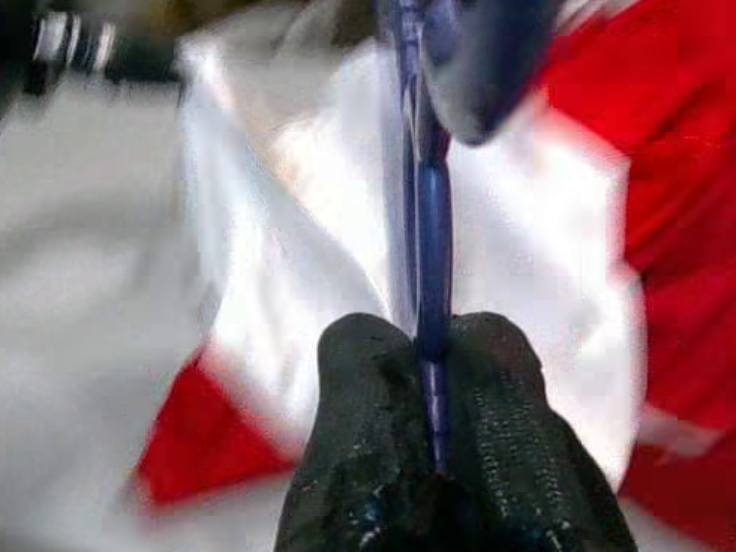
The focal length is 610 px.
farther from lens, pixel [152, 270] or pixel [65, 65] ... pixel [152, 270]
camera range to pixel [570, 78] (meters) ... 0.335
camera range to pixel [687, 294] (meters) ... 0.222
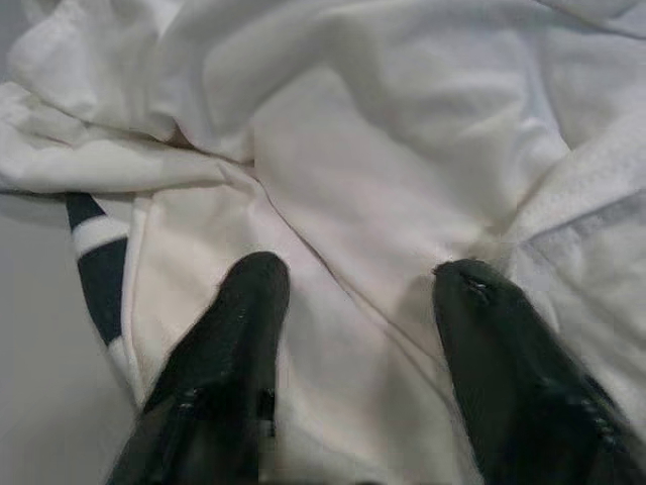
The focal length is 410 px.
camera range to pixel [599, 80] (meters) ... 0.109
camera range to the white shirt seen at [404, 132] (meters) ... 0.119
